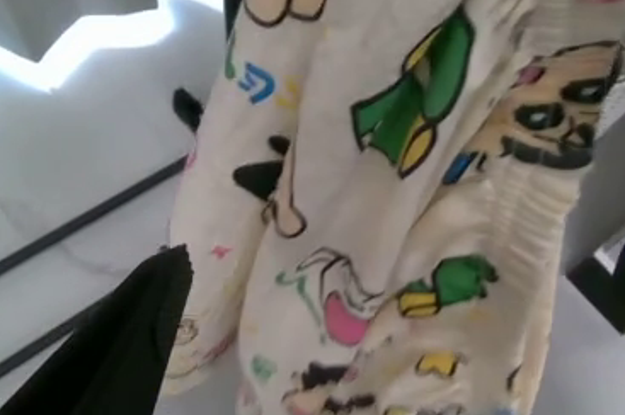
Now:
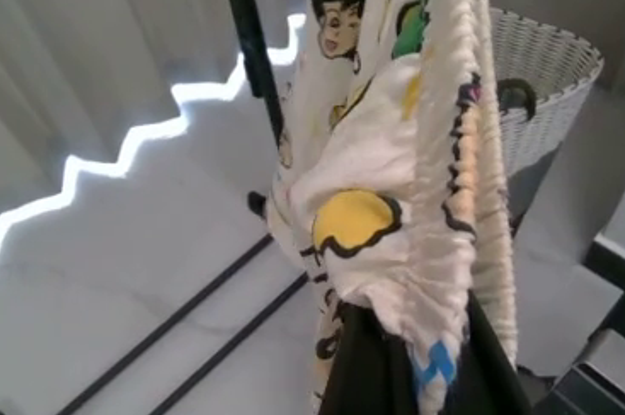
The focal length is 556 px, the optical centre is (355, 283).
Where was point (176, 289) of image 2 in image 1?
[54, 201]
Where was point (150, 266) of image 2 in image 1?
[23, 160]
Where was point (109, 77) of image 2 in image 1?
out of view
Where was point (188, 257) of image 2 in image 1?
[79, 159]
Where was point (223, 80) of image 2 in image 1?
out of view
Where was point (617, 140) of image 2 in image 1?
out of view
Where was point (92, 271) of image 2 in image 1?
out of view
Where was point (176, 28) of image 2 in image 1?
out of view
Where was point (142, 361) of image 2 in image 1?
out of view
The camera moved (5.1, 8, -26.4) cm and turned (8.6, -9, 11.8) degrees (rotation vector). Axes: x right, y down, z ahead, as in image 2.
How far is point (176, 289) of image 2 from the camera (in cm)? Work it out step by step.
Match in image 1: (54, 201)
Lens distortion: small
Corrected for the turn = (54, 201) rotated by (-8.6, 9, -11.8) degrees = (158, 337)
Parallax in y = 337 - 289 = 48 px
Pixels from centre = 337 - 283 = 54 px
Depth = (focal length · move down - pixels from centre · move ahead) / parallax = (556 · 8 - 54 · (-26.4)) / 48 = (4448 - (-1425.6)) / 48 = 5873.6 / 48 = 122.4 cm
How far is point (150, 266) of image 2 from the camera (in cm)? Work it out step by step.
Match in image 1: (23, 160)
Lens distortion: small
Corrected for the turn = (23, 160) rotated by (-8.6, 9, -11.8) degrees = (127, 306)
Parallax in y = 306 - 266 = 40 px
Pixels from centre = 306 - 283 = 23 px
Depth = (focal length · move down - pixels from centre · move ahead) / parallax = (556 · 8 - 23 · (-26.4)) / 40 = (4448 - (-607.2)) / 40 = 5055.2 / 40 = 126.4 cm
